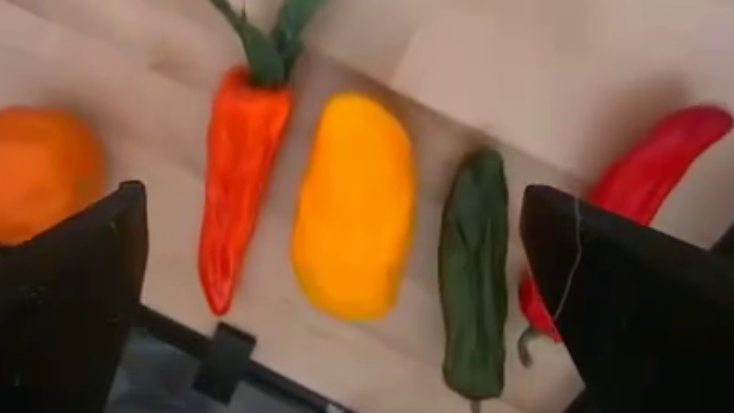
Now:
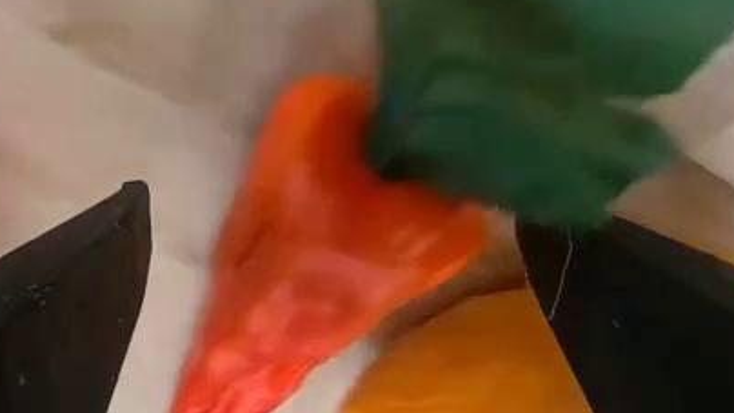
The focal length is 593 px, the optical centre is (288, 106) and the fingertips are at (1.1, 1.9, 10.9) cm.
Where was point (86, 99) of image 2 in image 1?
[162, 94]
